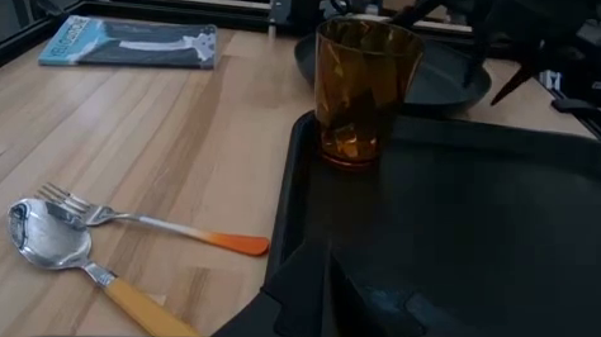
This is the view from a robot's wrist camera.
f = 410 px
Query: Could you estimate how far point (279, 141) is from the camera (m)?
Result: 0.414 m.
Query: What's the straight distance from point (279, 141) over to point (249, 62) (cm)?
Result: 20.5 cm.
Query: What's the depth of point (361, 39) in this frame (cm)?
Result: 37.7 cm.
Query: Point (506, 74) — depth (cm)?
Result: 64.8 cm.
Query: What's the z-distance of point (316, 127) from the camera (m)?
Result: 0.394 m.
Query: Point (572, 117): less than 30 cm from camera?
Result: No.
